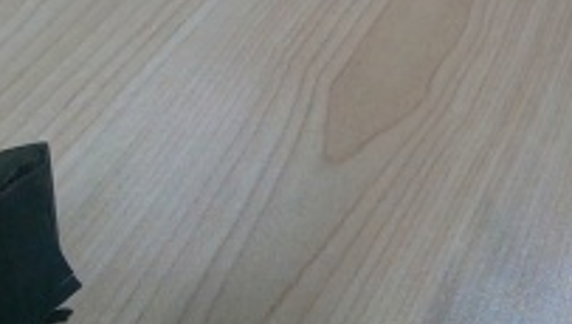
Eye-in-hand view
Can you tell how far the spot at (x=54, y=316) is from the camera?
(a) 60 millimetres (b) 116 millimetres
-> b
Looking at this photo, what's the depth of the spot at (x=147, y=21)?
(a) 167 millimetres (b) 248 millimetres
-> a
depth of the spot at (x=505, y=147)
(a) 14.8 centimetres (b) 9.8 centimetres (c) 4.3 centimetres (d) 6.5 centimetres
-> a
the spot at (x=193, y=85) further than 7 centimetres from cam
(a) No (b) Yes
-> b
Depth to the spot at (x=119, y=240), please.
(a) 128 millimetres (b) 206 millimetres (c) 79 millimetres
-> a
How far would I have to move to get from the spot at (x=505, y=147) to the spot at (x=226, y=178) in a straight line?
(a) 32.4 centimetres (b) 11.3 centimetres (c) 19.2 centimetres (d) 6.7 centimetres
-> d
